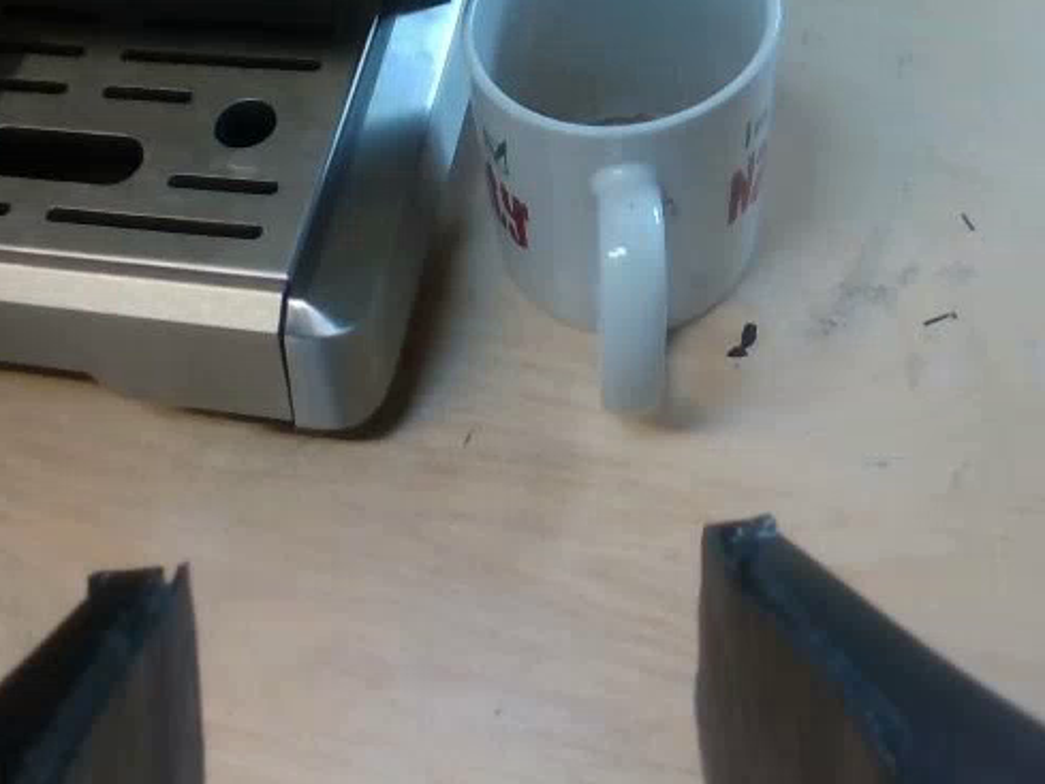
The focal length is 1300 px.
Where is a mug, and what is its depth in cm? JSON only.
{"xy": [625, 131], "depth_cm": 31.4}
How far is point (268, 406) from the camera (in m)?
0.370
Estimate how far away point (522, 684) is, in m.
0.340
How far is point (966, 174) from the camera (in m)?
0.405
